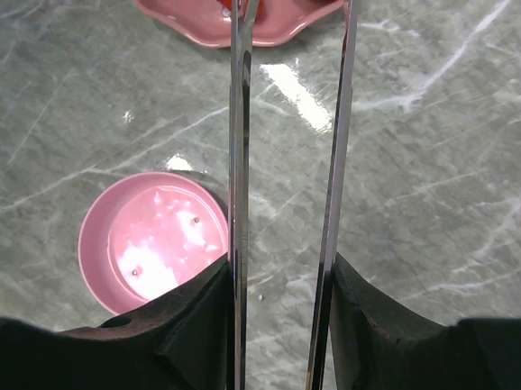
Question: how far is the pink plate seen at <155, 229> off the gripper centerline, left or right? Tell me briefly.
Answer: Just about 4.2 inches left.

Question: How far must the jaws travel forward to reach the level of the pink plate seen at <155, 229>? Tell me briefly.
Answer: 3.5 inches or so.

